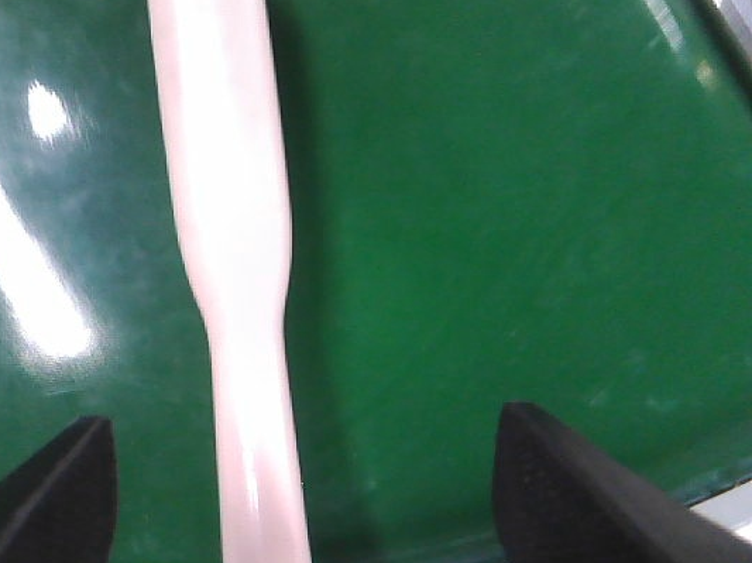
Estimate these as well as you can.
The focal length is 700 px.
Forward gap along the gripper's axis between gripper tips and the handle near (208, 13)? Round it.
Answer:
0.14 meters
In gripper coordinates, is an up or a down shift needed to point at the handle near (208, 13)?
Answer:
up
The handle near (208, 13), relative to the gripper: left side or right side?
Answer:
left
